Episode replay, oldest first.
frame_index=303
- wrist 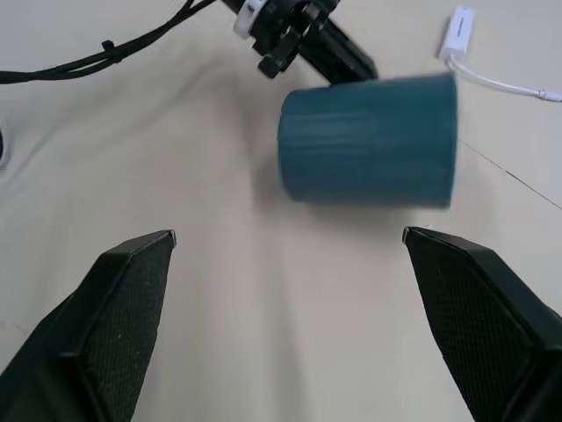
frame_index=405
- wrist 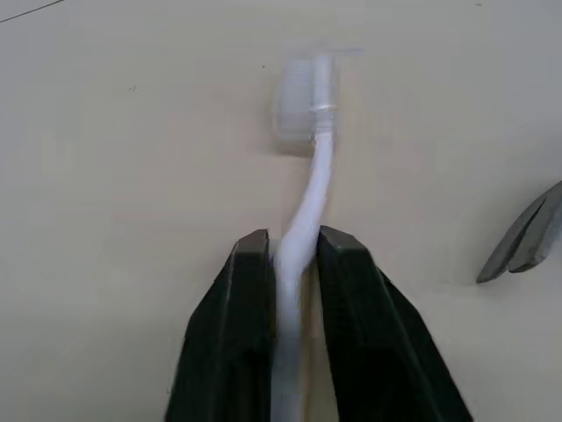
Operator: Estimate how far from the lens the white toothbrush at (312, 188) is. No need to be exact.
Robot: 0.10 m
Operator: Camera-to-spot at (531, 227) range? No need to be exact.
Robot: 0.09 m
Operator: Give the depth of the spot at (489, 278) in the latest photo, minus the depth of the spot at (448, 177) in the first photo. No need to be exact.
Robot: -0.08 m
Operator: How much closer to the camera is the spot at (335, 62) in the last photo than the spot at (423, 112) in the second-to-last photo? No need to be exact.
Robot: 0.05 m
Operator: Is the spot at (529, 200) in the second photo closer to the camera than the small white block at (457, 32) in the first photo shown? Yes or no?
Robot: Yes
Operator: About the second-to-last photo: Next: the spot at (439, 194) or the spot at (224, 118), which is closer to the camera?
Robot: The spot at (439, 194)
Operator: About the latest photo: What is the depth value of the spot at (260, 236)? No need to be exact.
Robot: 0.08 m
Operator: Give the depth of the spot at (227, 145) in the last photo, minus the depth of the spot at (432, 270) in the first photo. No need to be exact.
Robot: 0.03 m
